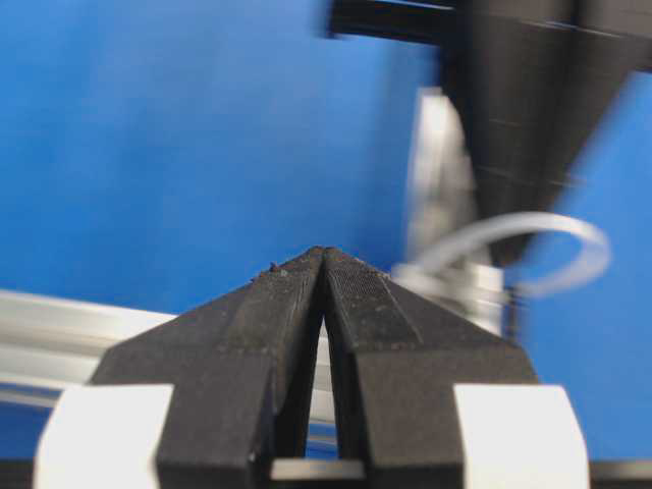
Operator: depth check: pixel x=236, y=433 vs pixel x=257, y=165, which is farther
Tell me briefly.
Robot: Pixel x=257, y=165, it's more distant.
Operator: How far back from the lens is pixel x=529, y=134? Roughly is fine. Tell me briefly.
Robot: Approximately 20 cm.
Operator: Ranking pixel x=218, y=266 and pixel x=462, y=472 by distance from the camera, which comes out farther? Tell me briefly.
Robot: The more distant is pixel x=218, y=266.
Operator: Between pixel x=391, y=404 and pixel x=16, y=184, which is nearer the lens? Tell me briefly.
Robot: That would be pixel x=391, y=404.
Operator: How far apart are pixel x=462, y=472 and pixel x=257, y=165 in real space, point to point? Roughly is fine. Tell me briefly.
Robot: Approximately 24 cm.
